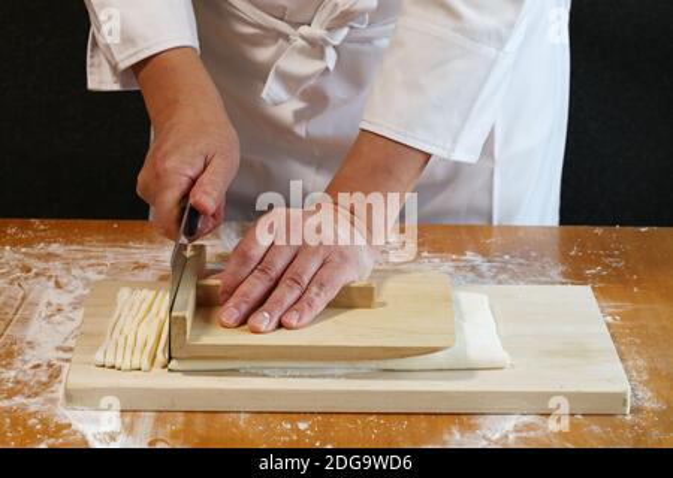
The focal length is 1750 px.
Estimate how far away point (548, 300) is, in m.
1.79
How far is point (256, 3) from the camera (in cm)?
197.3
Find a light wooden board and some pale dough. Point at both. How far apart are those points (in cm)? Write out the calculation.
Light wooden board: pixel (533, 380), depth: about 163.7 cm
Pale dough: pixel (458, 356), depth: about 165.8 cm
Gap in the image plane: about 7.2 cm
Depth gap = 165.8 - 163.7 = 2.1 cm
Straight-line distance = sqrt(gap in the image plane^2 + depth gap^2) = sqrt(7.2^2 + 2.1^2) = 7.5 cm
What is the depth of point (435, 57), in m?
1.80
